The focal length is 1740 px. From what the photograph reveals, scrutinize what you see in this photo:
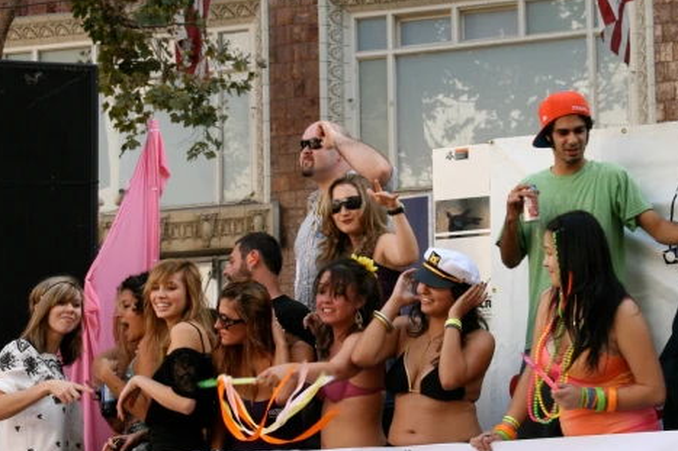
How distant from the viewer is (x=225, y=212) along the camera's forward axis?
19.7 metres

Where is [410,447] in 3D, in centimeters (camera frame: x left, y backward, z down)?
(-27, -668, 85)

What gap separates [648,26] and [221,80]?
467 cm

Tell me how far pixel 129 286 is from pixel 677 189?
2670 mm

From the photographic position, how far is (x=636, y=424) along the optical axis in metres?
6.57

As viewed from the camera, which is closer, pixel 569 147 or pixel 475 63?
pixel 569 147

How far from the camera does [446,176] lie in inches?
334

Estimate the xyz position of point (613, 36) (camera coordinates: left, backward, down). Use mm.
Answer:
(-2572, -16221, -1771)

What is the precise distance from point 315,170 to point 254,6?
12.0m

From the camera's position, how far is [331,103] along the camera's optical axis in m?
19.6

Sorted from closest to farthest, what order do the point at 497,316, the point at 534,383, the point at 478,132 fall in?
the point at 534,383
the point at 497,316
the point at 478,132

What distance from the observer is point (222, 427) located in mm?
7530

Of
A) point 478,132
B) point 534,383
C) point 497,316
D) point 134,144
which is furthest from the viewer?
point 478,132

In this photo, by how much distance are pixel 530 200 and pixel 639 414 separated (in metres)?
1.14

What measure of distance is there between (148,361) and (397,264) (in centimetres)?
123

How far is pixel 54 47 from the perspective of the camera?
69.3 ft

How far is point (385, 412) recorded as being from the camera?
749cm

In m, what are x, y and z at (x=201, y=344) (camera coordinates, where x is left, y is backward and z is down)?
(0.60, -7.66, 0.52)

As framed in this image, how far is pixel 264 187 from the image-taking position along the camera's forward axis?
1968 cm

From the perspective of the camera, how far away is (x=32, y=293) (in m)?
8.23

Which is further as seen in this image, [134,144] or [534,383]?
[134,144]

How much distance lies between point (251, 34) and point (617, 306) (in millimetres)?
13942

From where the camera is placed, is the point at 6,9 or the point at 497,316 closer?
the point at 497,316
